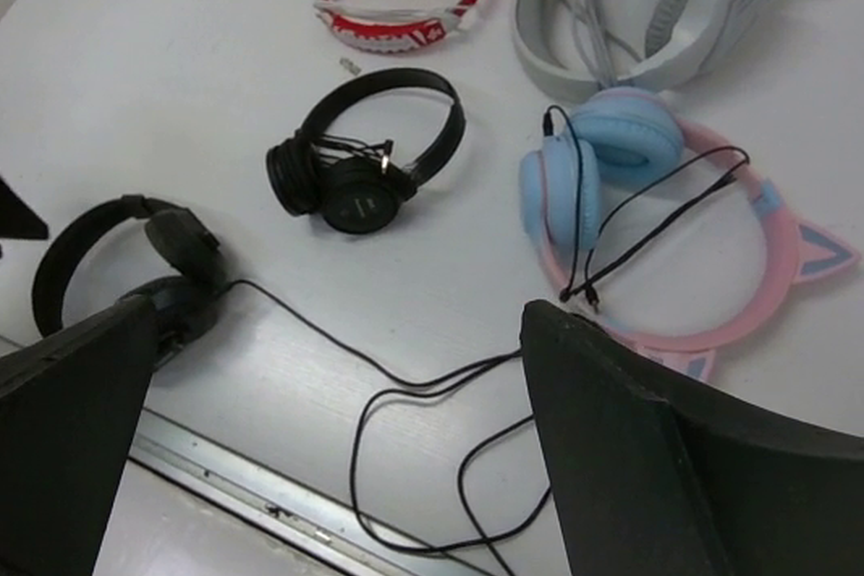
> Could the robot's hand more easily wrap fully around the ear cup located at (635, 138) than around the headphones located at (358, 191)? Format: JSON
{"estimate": "yes"}
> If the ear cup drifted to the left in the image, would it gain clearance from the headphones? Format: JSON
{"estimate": "no"}
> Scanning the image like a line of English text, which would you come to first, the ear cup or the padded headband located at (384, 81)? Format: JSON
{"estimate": "the padded headband"}
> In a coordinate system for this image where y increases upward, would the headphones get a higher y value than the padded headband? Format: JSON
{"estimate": "no"}
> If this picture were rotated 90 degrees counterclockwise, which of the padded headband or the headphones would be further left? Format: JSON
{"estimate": "the padded headband"}
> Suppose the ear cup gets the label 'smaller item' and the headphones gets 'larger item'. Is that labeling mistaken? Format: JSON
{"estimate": "no"}
